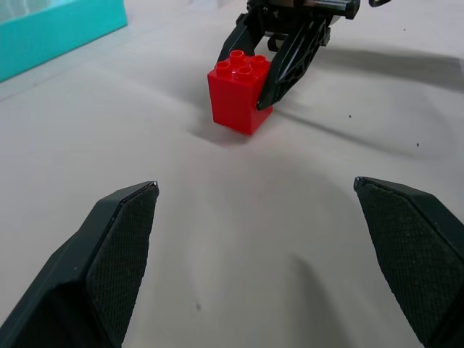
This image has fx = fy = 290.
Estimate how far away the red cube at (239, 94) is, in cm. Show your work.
Physical span ≈ 5.3 cm
Edge pixels: (237, 49), (241, 132)
Apparent span = √((241 − 237)² + (132 − 49)²) = 83 px
Depth = focal length × physical span ÷ apparent span = 290 × 5.3 ÷ 83 = 18.5 cm
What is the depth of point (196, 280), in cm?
11.5
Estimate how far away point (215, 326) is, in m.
0.102
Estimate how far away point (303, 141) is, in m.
0.182
